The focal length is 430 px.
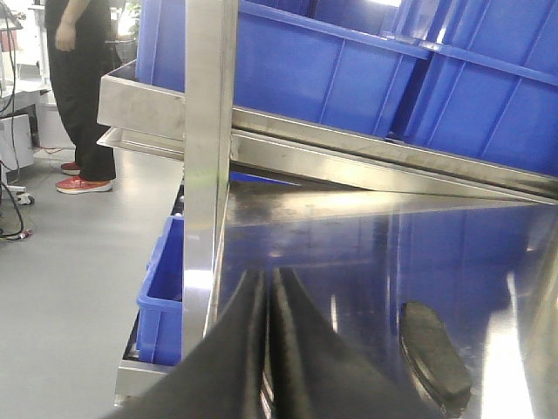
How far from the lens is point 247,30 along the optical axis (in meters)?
0.684

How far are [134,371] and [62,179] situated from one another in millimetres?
1895

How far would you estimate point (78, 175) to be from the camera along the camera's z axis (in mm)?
2478

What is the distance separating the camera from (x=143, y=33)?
0.670m

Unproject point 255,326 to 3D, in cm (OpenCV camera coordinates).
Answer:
(-0.3, 2.8, 8.8)

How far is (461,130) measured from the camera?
28.93 inches

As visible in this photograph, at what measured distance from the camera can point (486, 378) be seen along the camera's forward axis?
320mm

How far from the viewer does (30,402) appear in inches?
44.78

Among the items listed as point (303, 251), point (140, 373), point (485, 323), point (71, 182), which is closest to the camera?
point (485, 323)

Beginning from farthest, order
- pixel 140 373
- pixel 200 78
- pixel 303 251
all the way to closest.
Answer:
pixel 140 373 > pixel 200 78 > pixel 303 251

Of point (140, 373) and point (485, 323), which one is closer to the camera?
point (485, 323)

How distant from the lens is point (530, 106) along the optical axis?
2.368ft

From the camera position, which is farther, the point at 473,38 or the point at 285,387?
the point at 473,38

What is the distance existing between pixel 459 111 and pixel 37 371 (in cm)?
127.0

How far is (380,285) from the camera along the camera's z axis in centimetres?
42.0

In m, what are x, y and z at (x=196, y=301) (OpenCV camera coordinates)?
(-0.121, 0.184, 0.712)

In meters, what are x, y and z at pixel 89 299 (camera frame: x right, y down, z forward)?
(-0.636, 0.388, 1.533)

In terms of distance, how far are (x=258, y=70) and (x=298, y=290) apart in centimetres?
64.8

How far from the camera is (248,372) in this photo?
0.234 ft

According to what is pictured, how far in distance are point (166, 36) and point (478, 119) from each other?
519 mm

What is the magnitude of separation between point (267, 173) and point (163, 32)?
0.851 feet

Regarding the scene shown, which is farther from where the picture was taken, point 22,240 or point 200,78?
point 22,240

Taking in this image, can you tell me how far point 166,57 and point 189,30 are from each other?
12.7 cm
